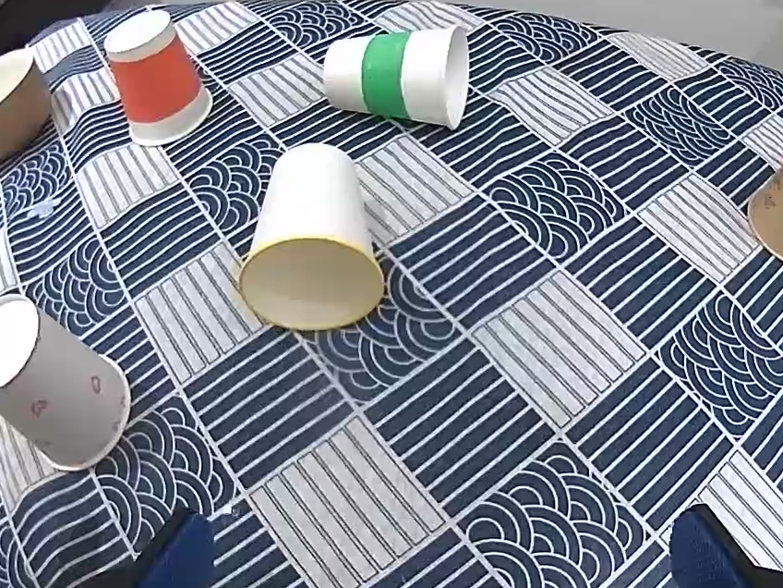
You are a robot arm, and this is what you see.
Query: In a horizontally flipped print of this photo, which half, left or right, should you tell a friend to check for the beige mug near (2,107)?
Result: Right
Query: If the camera were level and pointing due north, would the beige mug be toward the east or west?
Result: West
